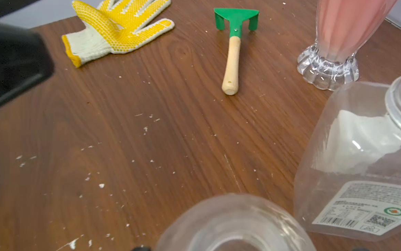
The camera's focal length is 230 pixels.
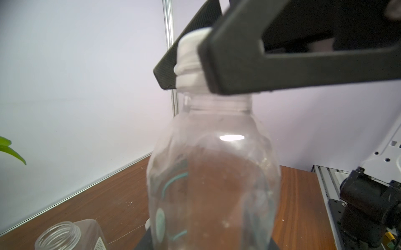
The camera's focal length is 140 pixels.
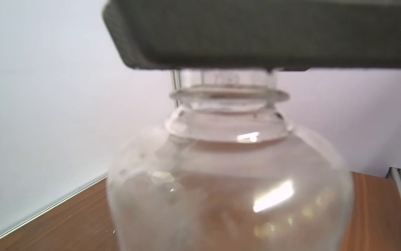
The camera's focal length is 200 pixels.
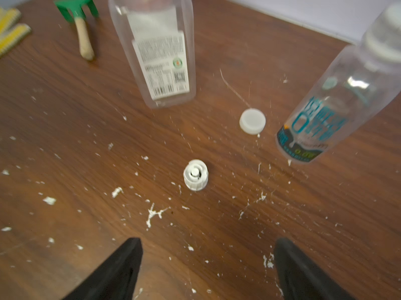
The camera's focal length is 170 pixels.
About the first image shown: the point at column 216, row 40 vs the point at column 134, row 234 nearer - The point at column 134, row 234
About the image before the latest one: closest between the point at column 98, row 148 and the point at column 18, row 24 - The point at column 18, row 24
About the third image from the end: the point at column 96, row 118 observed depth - 504 millimeters
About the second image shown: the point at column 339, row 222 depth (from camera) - 337 millimeters
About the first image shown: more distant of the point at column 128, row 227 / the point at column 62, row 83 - The point at column 62, row 83
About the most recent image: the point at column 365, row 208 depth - 235 millimeters
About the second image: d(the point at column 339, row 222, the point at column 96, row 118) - 777 millimeters
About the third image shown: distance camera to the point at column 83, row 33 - 522 millimeters
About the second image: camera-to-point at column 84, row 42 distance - 438 millimeters
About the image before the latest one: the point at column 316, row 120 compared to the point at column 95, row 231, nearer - The point at column 95, row 231
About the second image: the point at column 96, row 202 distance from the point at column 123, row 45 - 523 millimeters
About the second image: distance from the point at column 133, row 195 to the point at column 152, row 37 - 607 millimeters
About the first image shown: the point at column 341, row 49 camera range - 287 millimeters
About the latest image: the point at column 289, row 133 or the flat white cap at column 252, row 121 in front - The point at column 289, row 133
